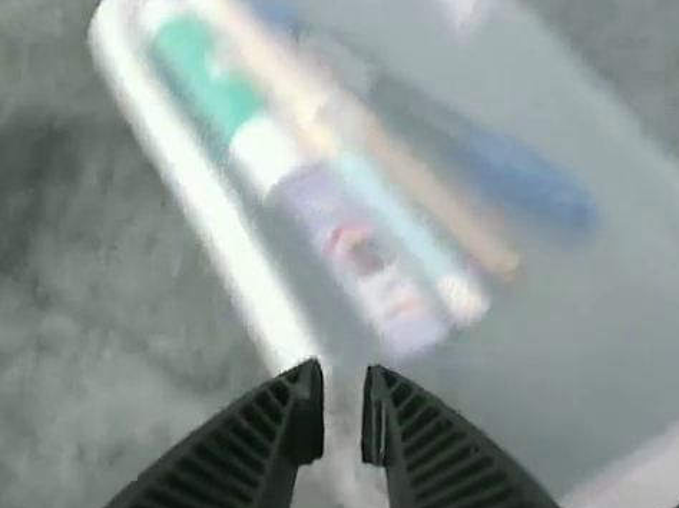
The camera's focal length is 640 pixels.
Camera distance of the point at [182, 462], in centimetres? About 9.6 cm
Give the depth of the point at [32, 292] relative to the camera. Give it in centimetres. About 18.5 cm
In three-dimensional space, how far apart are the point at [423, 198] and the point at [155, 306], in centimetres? About 8.5 cm
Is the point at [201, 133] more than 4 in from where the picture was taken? Yes
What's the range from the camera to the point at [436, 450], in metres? About 0.102 m
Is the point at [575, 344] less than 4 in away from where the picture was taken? No
